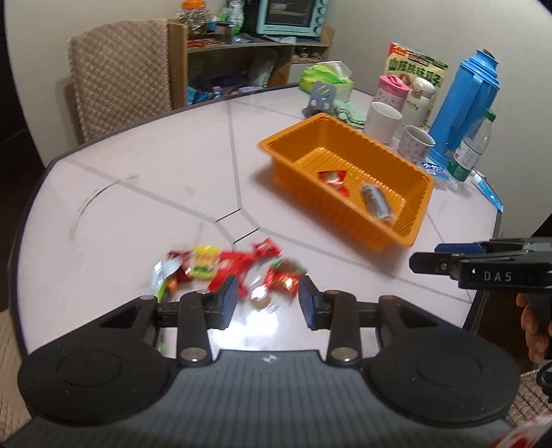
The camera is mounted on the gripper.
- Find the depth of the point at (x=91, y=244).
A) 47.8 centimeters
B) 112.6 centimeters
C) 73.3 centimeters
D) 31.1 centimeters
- D
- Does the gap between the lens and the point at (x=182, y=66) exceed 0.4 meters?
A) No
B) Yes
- B
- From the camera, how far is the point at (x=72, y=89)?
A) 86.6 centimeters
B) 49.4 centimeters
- A
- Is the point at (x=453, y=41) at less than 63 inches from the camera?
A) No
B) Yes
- B
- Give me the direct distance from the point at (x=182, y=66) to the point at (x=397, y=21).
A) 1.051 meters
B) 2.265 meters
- A
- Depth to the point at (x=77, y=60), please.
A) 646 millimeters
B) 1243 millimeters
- A
